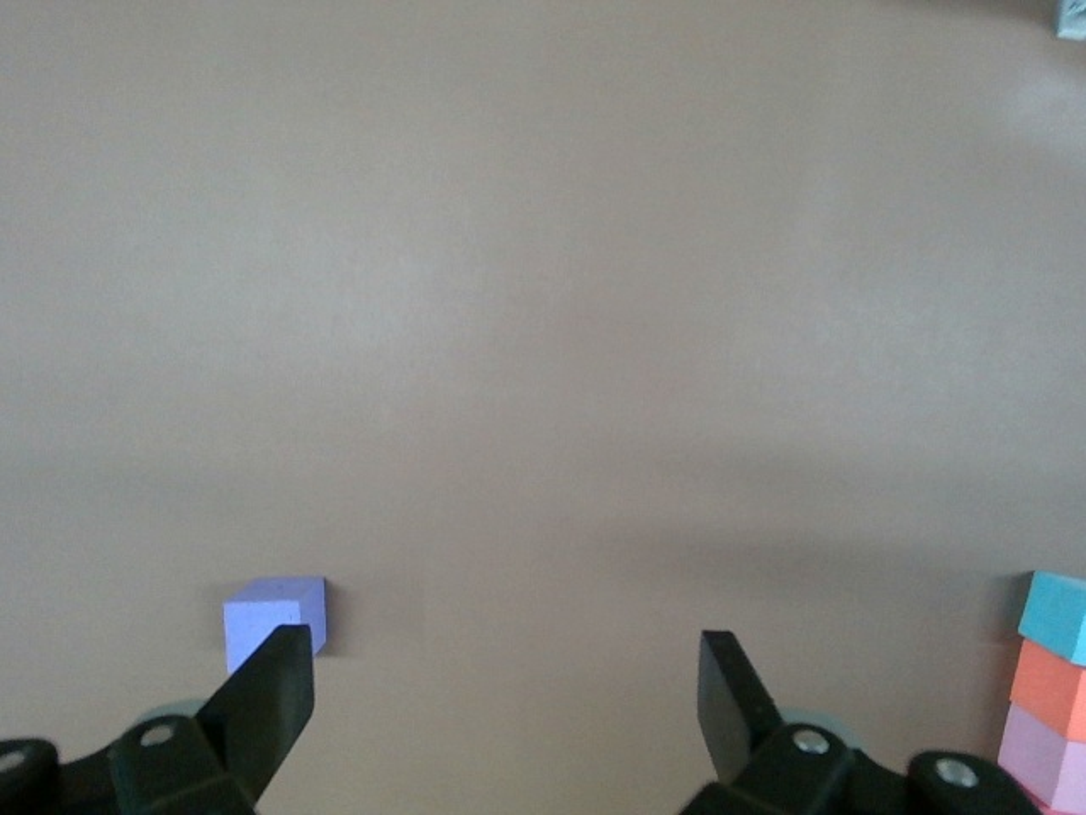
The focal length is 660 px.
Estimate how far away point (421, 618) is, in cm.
58.6
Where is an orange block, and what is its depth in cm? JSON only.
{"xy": [1049, 686], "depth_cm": 54.8}
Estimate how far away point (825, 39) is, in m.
0.542
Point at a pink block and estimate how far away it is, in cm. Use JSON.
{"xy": [1046, 763], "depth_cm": 54.3}
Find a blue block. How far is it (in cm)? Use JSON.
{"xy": [1054, 620], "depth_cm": 54.9}
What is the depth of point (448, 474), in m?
0.574
